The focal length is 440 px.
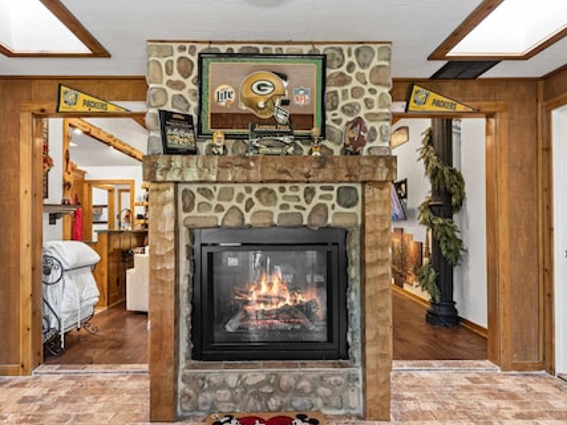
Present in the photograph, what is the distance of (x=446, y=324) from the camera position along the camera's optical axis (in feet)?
16.5

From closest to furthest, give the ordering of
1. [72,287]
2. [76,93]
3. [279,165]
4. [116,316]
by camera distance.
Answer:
[279,165]
[76,93]
[72,287]
[116,316]

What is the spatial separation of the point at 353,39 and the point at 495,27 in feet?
3.35

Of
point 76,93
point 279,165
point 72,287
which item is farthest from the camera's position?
point 72,287

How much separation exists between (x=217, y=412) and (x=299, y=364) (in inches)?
23.2

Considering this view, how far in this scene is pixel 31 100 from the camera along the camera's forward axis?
341cm

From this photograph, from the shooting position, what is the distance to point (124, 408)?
9.22 ft

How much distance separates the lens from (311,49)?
2.91 m

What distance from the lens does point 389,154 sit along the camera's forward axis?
2795 millimetres

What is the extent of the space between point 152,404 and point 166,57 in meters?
2.18

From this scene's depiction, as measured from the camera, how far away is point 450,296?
5.15 metres

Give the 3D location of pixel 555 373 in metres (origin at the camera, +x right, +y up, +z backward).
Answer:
(2.10, -1.25, -3.45)

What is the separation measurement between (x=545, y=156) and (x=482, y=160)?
46.2 inches

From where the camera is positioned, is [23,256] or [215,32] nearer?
[215,32]

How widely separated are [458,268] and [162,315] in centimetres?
377

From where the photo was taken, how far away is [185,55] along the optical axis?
9.42 feet

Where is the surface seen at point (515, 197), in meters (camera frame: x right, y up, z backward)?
(1.85, 0.12, -3.58)

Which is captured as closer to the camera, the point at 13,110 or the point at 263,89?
the point at 263,89

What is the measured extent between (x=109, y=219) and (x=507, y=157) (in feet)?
32.8

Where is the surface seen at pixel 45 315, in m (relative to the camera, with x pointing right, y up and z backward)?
(-2.20, -0.95, -4.00)

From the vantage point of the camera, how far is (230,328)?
2.89 metres

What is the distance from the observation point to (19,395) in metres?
3.01

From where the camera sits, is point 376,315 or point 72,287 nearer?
point 376,315
